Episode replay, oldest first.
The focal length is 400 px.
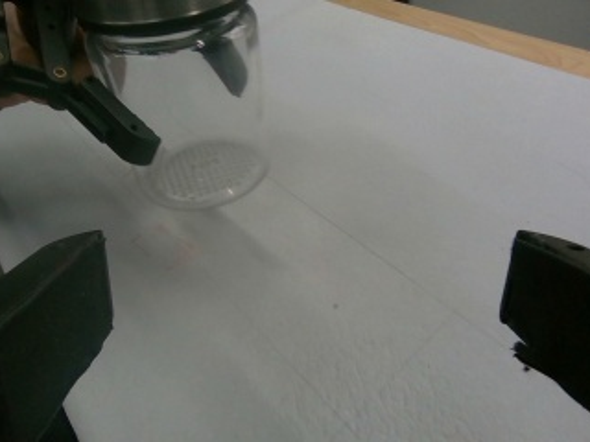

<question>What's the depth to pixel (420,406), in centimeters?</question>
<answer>20.7 centimetres</answer>
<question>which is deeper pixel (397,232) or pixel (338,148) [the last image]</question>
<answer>pixel (338,148)</answer>
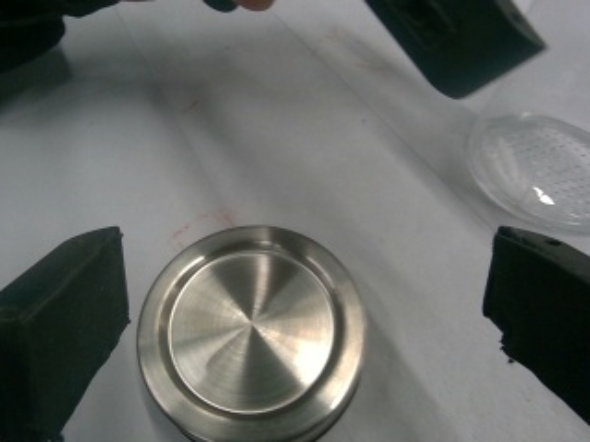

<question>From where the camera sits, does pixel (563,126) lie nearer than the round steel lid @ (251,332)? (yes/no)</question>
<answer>no</answer>
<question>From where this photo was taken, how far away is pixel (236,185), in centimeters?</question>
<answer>18.0 centimetres</answer>
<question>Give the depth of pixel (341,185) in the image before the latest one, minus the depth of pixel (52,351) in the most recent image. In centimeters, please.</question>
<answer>25.9 centimetres</answer>
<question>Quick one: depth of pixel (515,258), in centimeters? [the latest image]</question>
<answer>8.2 centimetres</answer>
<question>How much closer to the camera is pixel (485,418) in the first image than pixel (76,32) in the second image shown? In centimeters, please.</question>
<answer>5.2 centimetres</answer>
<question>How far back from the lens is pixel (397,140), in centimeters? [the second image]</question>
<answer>19.6 centimetres</answer>
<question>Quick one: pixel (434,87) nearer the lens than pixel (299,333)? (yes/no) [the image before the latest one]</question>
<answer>no</answer>
